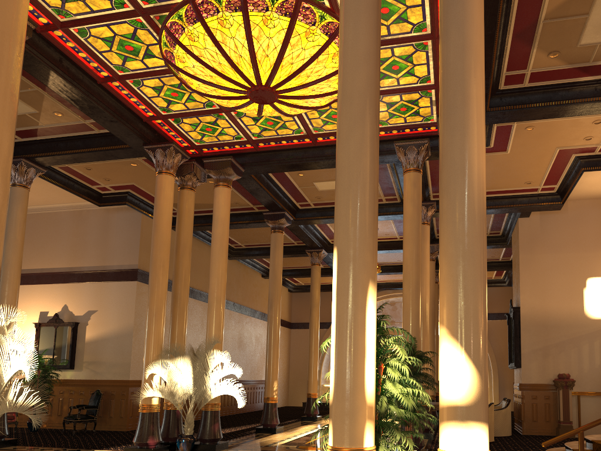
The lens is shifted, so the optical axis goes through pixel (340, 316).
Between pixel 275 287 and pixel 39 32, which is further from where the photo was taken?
pixel 275 287

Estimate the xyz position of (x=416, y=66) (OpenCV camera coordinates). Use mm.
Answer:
(1109, -3832, 7832)

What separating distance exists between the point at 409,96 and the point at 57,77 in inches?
218

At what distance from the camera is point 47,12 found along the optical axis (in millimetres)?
6701

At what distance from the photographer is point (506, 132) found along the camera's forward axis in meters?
9.93

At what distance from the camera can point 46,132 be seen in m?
10.1

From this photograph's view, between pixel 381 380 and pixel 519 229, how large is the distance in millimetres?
11063

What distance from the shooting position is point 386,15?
6738 millimetres

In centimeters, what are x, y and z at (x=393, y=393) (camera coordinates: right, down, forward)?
(48, 69, 459)

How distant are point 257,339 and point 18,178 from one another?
1279 centimetres

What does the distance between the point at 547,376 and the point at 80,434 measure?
39.4ft

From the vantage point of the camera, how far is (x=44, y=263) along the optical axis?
1459 centimetres

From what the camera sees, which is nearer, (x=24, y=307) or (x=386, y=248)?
(x=24, y=307)

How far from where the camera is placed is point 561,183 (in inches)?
488

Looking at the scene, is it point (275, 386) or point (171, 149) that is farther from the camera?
point (275, 386)

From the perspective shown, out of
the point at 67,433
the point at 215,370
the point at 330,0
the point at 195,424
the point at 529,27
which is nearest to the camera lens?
the point at 330,0

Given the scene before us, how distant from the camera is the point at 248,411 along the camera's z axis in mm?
21332

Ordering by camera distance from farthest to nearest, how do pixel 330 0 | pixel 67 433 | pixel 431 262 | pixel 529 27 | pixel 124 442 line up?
pixel 431 262 > pixel 67 433 > pixel 124 442 > pixel 529 27 > pixel 330 0

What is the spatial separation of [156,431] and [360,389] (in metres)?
6.82

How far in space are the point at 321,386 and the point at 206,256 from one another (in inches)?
424

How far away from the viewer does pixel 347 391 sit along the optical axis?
12.3ft

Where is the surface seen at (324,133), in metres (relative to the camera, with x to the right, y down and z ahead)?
(-0.37, -3.58, 9.97)

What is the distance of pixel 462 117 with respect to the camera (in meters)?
3.82
